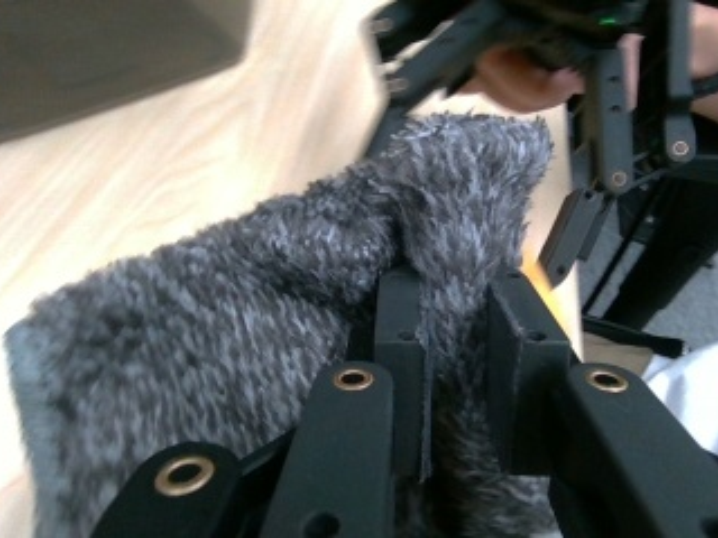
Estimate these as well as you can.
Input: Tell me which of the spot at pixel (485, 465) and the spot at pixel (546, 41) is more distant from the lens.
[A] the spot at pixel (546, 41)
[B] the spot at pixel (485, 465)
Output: [A]
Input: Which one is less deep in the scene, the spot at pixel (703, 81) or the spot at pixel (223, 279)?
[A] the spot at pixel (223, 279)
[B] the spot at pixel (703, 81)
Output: [A]
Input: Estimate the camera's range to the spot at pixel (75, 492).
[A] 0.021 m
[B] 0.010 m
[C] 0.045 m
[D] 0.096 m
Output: [D]
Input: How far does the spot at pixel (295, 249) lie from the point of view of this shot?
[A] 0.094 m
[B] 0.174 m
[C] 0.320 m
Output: [A]
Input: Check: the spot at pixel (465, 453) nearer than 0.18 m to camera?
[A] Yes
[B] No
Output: [A]
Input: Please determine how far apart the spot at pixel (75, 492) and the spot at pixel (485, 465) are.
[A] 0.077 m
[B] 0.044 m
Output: [A]
